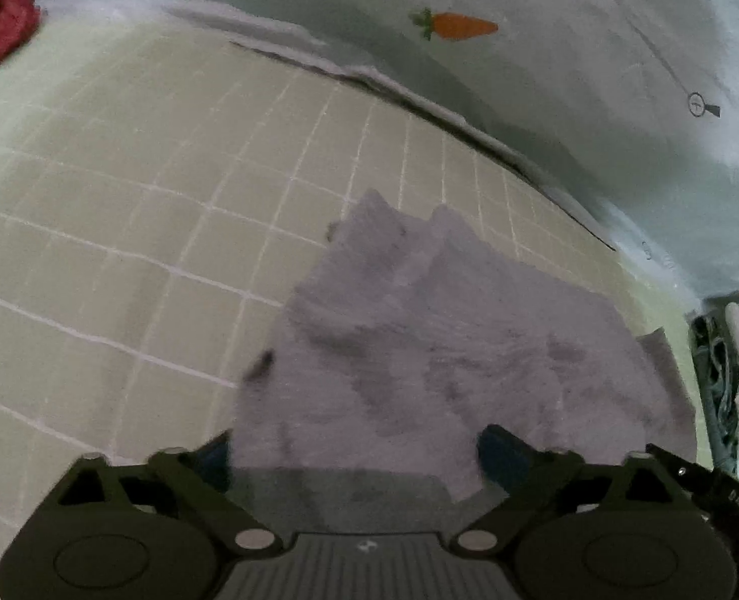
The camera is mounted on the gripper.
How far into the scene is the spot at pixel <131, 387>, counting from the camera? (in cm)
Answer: approximately 14.5 centimeters
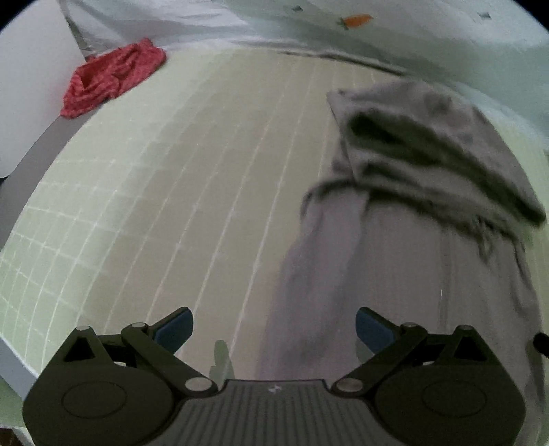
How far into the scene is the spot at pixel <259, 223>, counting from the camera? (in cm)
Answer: approximately 24.1 centimeters
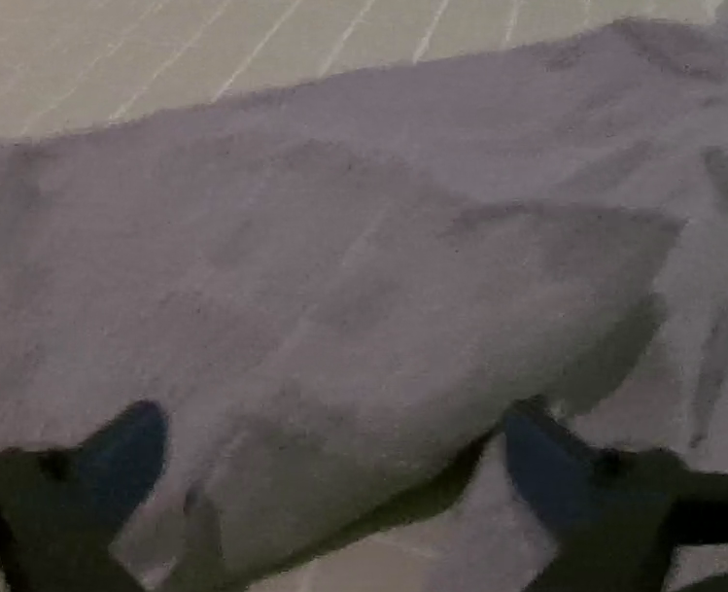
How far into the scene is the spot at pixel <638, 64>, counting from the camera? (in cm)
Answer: approximately 31.2 centimeters
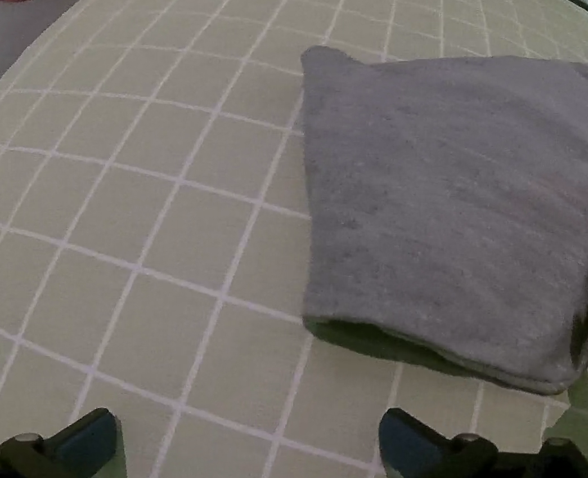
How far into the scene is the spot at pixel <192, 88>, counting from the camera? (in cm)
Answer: approximately 22.1 centimeters
